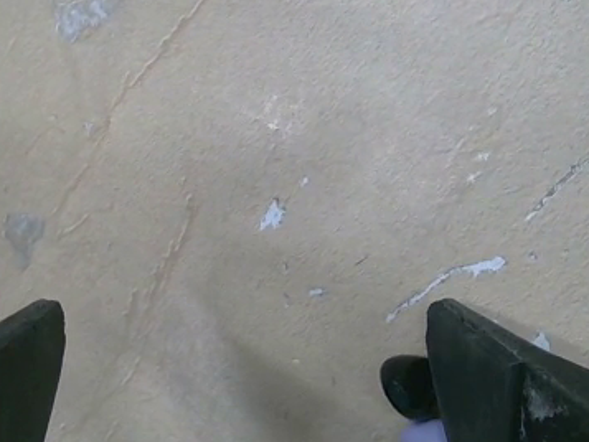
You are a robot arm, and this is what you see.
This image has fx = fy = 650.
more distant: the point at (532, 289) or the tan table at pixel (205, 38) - The tan table at pixel (205, 38).
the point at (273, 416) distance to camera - 169 millimeters.
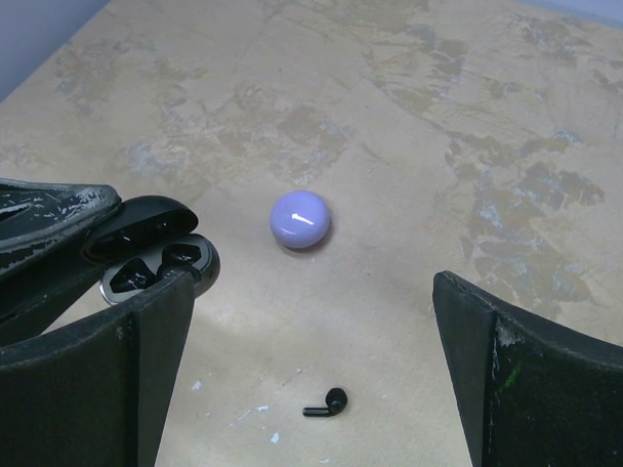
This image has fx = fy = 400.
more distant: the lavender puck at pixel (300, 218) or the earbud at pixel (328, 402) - The lavender puck.
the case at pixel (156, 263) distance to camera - 168 millimeters.
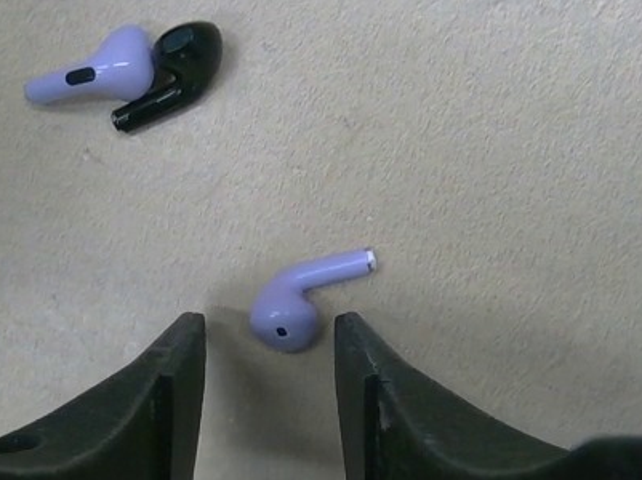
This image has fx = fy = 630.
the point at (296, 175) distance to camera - 148 millimeters.
